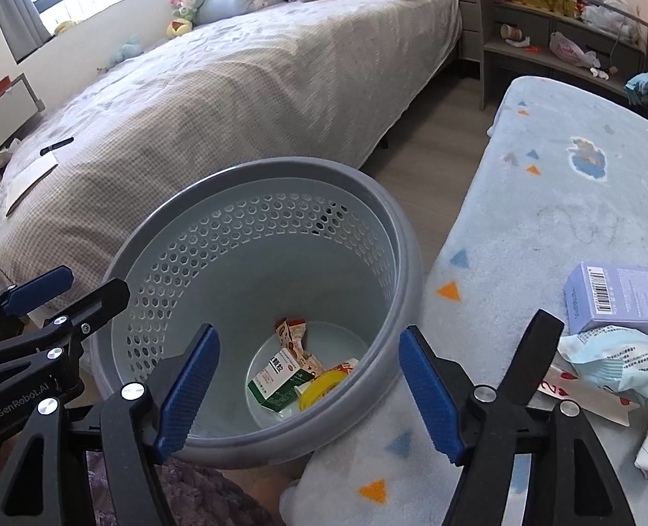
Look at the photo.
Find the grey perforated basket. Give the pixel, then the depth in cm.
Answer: <402, 234>, 20 centimetres
